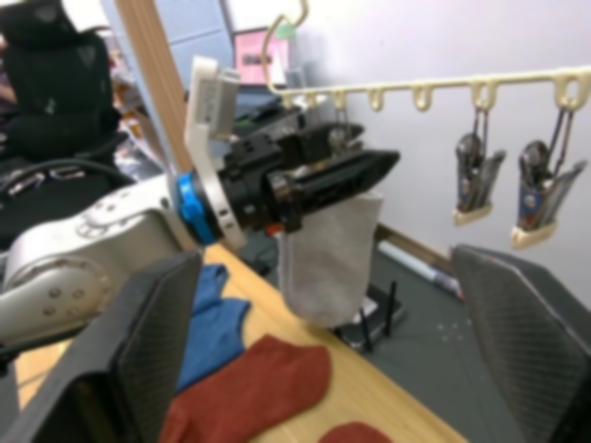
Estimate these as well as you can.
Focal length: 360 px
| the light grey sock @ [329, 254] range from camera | 335 millimeters |
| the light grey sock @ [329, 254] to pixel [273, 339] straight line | 121 millimeters |
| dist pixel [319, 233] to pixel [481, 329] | 235 millimeters |
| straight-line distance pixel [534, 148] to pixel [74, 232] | 250 millimeters |
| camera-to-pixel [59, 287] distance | 201 millimeters |
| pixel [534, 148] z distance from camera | 159 millimeters |
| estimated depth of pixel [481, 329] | 89 millimeters |
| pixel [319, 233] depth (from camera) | 322 millimeters |
